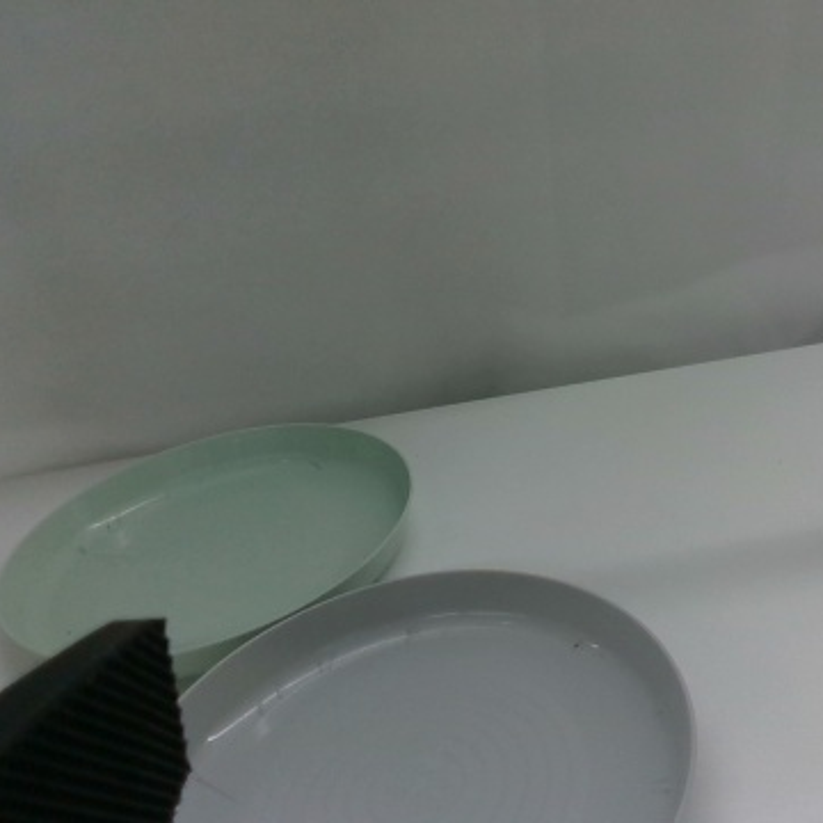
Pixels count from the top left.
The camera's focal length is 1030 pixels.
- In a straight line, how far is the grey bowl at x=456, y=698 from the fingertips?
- 26.9cm.
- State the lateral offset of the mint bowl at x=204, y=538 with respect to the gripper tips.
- Left 17.7cm.
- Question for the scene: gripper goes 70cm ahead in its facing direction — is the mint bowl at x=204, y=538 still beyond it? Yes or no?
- No.
